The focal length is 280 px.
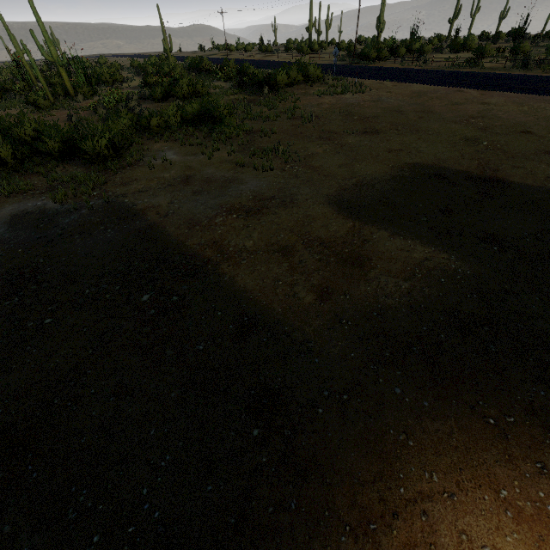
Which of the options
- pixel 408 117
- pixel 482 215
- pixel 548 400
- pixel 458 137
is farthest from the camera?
pixel 408 117

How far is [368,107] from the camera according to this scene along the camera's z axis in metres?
18.8

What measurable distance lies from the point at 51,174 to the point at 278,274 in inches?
486

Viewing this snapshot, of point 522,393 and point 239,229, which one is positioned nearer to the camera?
point 522,393

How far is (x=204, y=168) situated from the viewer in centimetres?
1278

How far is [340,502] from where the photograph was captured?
3.34m

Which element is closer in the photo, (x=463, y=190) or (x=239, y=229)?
(x=239, y=229)

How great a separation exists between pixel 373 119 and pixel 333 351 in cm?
1647

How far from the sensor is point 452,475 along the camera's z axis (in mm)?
3443

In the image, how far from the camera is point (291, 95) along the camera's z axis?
894 inches

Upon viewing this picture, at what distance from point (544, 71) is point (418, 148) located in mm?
24008

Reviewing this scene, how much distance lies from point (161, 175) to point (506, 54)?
49.6 meters

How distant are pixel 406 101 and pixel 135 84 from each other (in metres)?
37.0

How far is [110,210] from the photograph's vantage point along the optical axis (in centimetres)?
1005

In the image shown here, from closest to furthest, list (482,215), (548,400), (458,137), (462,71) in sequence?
1. (548,400)
2. (482,215)
3. (458,137)
4. (462,71)

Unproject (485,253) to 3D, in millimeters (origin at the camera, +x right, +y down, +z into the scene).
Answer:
(5166, -518, 6762)

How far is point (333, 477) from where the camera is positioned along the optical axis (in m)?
3.54

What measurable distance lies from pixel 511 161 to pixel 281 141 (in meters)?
10.2

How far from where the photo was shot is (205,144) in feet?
48.2

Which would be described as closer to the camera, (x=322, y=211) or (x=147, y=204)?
(x=322, y=211)

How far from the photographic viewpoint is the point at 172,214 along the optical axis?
373 inches

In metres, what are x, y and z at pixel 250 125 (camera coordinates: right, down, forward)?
(-1.60, -9.78, 17.94)

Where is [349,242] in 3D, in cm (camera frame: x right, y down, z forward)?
(201, -87, 744)
